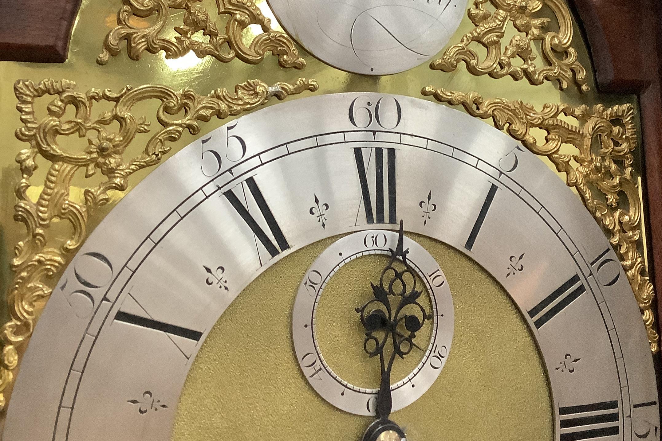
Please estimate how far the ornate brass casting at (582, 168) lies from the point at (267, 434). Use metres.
Approximately 0.176 m
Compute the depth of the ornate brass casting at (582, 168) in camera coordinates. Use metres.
Approximately 0.493 m
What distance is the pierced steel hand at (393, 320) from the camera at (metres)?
Approximately 0.441 m
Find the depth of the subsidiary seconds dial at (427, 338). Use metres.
Approximately 0.452 m
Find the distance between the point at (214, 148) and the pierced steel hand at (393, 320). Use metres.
Approximately 0.097 m
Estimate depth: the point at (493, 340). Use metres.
Approximately 0.465 m
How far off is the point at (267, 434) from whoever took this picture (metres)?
Approximately 0.425 m
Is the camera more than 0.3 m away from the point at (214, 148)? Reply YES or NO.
YES
